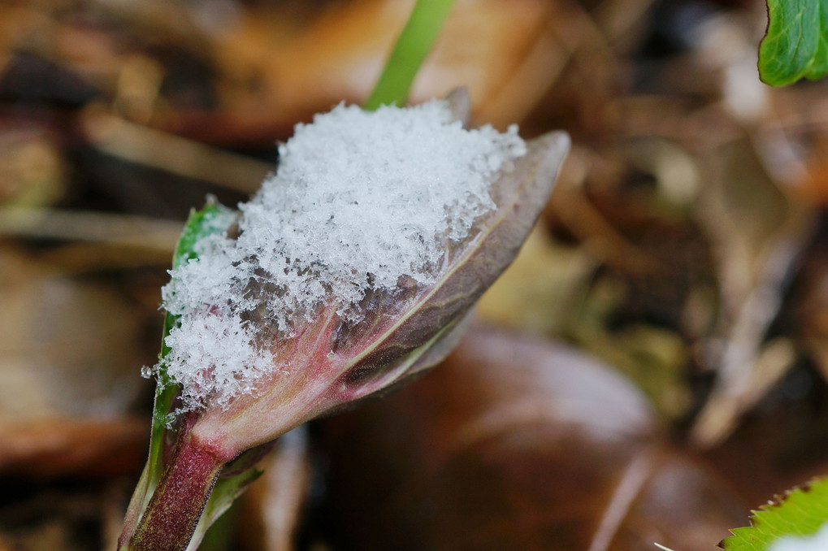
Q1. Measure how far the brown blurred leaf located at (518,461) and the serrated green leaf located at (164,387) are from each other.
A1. Approximately 4.1 centimeters.

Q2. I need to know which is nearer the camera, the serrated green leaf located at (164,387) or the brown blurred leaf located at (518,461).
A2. Pretty sure it's the serrated green leaf.

